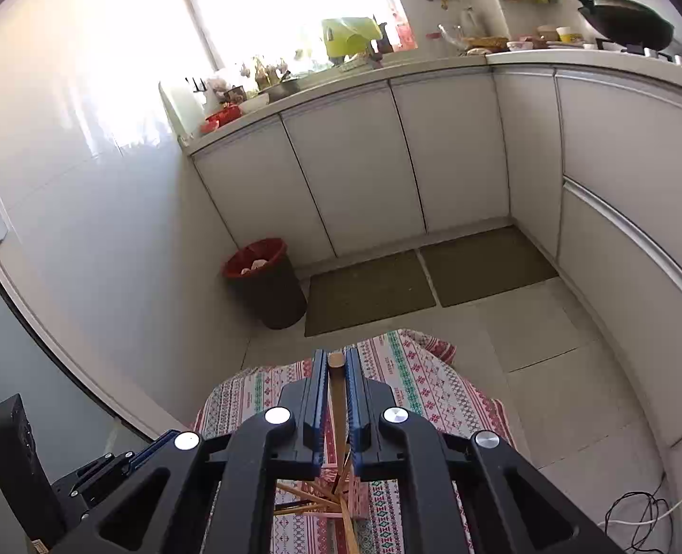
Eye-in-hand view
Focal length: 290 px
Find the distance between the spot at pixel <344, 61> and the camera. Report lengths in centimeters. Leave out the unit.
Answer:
122.8
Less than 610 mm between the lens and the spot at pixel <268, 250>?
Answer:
No
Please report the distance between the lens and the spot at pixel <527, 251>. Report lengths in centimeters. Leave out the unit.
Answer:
102.2
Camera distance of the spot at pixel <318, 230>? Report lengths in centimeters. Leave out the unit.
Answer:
119.6
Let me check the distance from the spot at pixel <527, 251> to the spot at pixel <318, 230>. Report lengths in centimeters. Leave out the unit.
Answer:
87.1
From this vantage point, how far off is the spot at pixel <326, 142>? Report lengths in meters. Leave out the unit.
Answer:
0.975
